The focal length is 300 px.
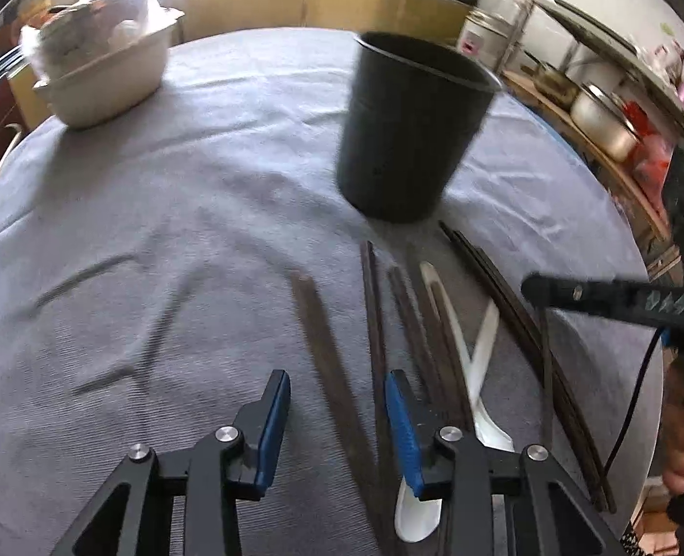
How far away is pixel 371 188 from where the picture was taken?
16.8cm

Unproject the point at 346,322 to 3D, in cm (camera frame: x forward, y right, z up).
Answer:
(14.8, 0.2, -2.2)

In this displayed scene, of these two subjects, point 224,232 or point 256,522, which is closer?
point 256,522

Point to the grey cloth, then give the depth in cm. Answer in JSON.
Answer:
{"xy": [141, 211], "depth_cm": 16.3}

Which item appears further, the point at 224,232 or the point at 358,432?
the point at 224,232

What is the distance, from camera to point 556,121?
0.552 meters

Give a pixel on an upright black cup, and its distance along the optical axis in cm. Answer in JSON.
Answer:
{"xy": [408, 129], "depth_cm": 12.8}

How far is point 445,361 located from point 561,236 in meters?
0.188

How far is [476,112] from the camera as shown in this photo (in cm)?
11.7

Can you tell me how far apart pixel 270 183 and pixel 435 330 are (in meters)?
0.137

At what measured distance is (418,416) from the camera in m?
0.085

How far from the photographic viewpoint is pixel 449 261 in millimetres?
179

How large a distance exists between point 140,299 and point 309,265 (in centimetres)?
9.7

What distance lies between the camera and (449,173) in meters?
0.160

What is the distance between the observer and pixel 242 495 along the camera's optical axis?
60 millimetres

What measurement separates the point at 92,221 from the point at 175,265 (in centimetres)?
9.0

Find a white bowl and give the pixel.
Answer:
(102, 79)

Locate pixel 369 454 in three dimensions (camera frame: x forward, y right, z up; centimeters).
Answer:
(11.7, 1.3, -7.9)

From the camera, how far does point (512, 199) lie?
228 mm

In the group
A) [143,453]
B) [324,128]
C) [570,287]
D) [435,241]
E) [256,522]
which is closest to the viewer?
[143,453]
